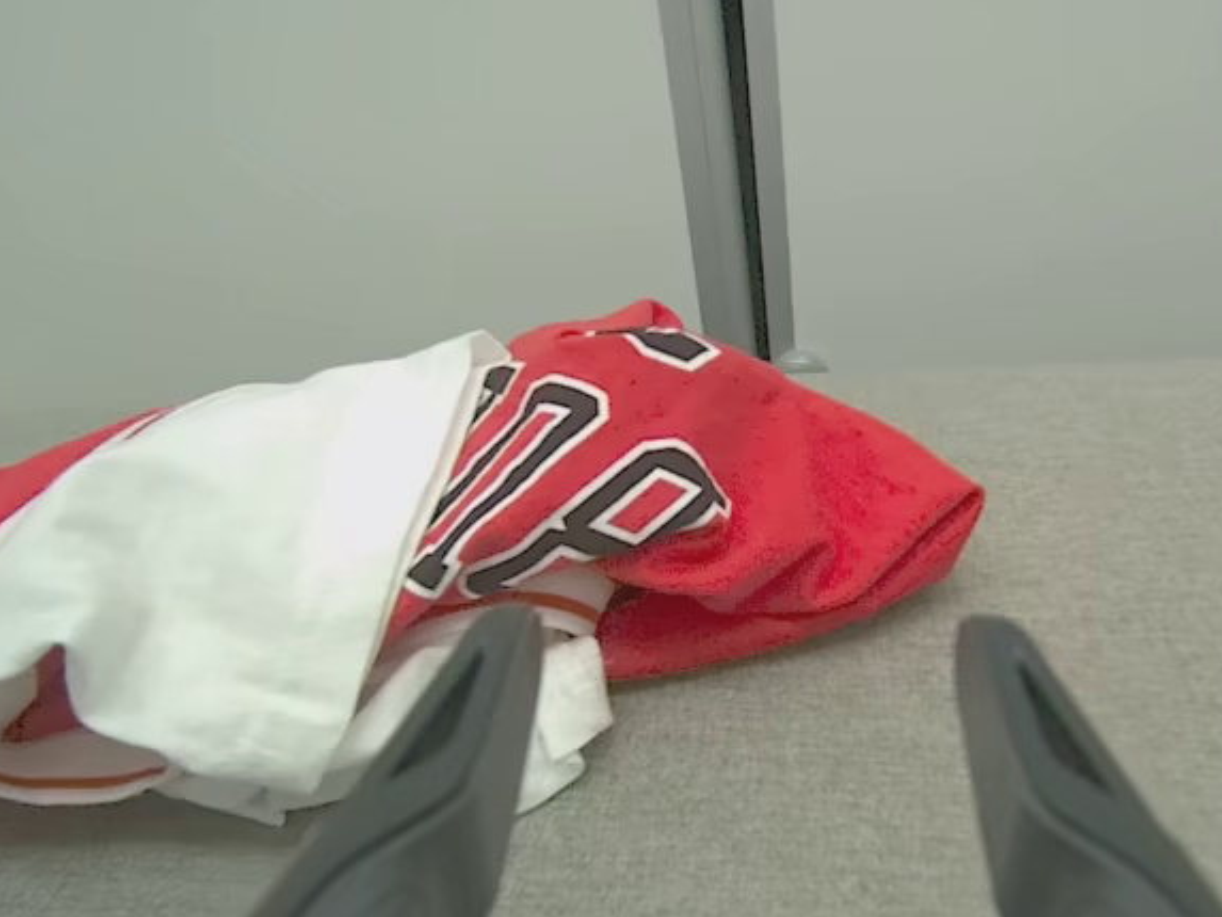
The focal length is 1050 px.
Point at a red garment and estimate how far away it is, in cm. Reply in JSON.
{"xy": [666, 470], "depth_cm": 23.0}
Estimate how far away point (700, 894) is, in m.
0.211
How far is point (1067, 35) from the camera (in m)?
0.584
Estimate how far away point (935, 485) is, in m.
0.260
